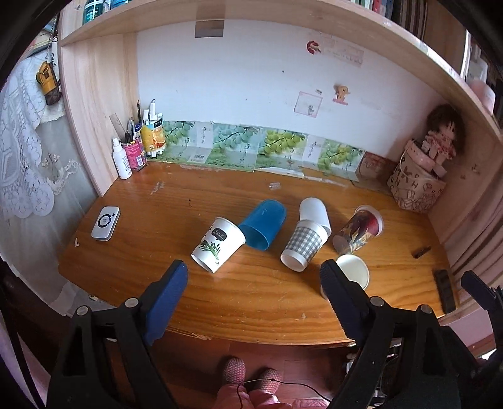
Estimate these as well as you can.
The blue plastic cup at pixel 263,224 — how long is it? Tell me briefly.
Somewhere around 10.9 cm.
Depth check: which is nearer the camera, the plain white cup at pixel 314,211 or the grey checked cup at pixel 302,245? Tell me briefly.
The grey checked cup.
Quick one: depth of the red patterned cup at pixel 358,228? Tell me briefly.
It's roughly 36.3 cm from the lens.
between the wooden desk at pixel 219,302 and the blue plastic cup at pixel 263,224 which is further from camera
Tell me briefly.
Looks like the blue plastic cup.
